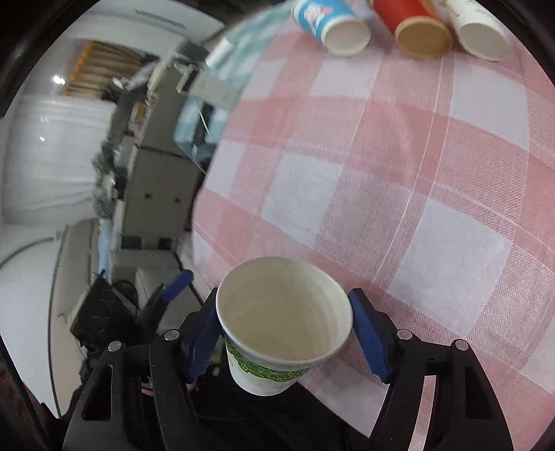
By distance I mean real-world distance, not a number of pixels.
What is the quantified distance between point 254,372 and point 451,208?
0.163 metres

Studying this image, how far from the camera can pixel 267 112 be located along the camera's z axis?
240 millimetres

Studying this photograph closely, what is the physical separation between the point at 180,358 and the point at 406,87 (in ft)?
0.803

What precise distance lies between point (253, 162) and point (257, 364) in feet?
0.744

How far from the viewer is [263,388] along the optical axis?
113 millimetres

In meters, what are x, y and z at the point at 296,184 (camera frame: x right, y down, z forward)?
(0.009, -0.055, 0.206)

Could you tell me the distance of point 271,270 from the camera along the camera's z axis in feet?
0.414

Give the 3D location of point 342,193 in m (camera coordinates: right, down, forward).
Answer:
(0.047, -0.040, 0.175)

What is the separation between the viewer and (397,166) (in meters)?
0.144

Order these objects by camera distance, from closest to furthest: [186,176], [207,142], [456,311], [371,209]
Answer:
[456,311] < [371,209] < [207,142] < [186,176]

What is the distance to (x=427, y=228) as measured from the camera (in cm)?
12.9

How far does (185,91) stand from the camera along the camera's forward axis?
0.366m

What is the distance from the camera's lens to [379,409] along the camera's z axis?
5.22 inches

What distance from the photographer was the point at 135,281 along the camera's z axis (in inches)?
44.80

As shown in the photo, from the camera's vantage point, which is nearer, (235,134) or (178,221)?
(235,134)

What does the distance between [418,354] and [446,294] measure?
8.5 cm

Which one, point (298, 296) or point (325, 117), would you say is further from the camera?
point (325, 117)
